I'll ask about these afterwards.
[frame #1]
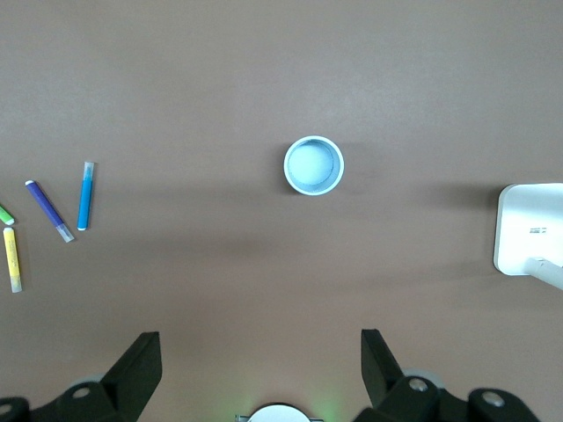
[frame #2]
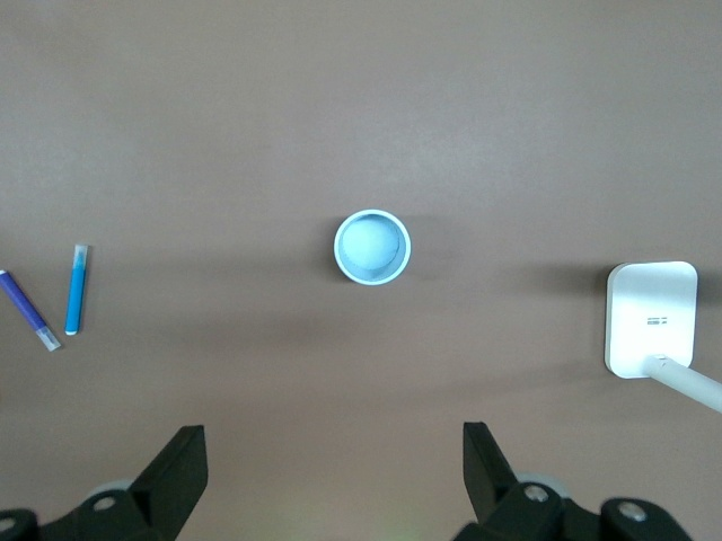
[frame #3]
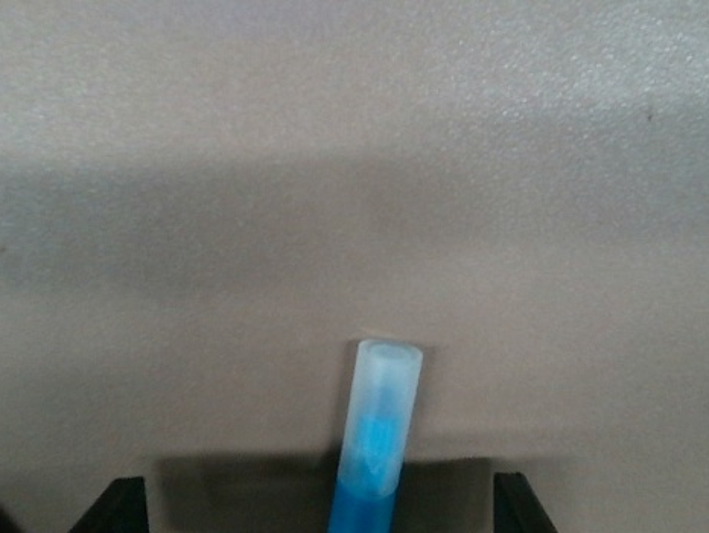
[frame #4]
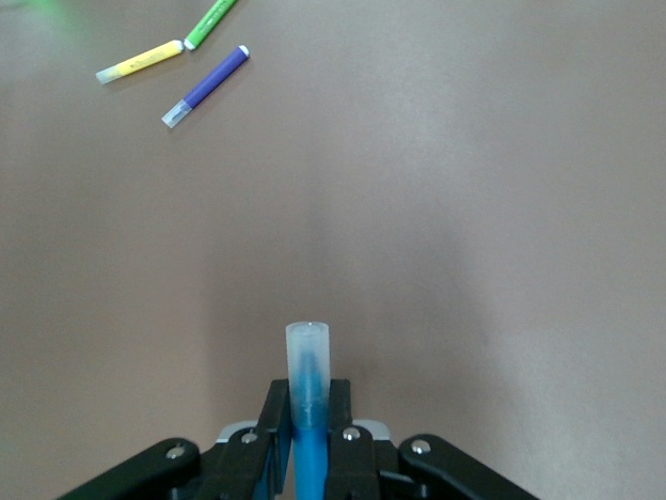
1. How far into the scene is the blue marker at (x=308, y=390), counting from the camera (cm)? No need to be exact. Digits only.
14
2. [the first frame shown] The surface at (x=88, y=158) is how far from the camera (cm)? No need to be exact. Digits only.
62
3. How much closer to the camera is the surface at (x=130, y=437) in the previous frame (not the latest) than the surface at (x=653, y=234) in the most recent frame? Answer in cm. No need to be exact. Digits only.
15
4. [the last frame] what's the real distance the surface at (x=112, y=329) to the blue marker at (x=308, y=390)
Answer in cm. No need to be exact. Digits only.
36
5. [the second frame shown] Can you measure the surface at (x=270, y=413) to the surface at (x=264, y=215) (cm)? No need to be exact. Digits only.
29
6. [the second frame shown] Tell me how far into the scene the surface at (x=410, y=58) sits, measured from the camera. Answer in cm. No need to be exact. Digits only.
57
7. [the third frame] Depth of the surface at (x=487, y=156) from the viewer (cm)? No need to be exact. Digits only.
13
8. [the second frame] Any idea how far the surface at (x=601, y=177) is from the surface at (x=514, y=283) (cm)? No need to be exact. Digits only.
19
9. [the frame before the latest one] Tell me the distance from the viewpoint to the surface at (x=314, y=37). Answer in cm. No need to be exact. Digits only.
13
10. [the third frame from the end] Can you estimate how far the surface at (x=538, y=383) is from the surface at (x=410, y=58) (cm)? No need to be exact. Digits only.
50
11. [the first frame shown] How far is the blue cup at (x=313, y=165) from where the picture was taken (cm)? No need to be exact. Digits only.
60
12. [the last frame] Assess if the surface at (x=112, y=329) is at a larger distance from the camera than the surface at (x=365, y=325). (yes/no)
Yes
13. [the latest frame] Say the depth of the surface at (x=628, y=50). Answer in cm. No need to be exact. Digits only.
35
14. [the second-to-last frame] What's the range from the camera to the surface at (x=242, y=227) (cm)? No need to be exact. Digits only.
14
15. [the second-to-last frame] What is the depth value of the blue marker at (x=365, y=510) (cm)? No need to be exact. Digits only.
14
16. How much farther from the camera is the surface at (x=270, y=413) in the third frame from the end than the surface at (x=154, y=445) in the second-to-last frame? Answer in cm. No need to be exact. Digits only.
50
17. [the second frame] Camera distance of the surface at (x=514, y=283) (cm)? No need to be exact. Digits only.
62
